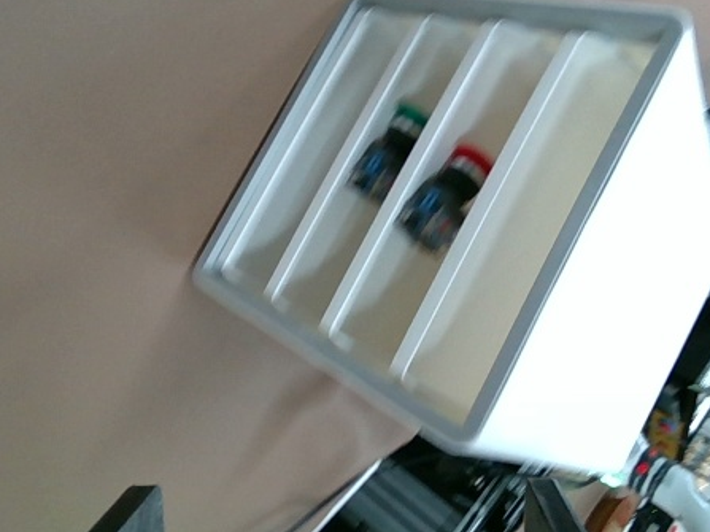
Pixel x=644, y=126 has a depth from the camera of 13.5 inches.
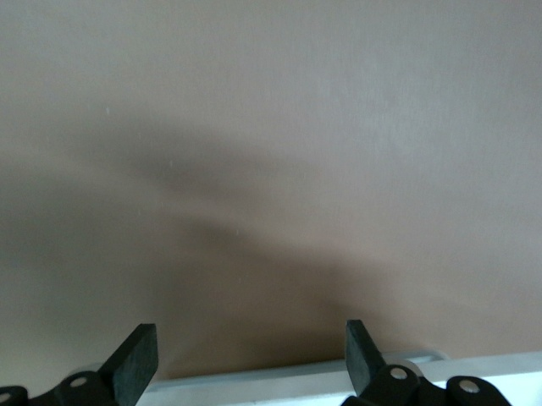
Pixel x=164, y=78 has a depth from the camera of 9.8 inches.
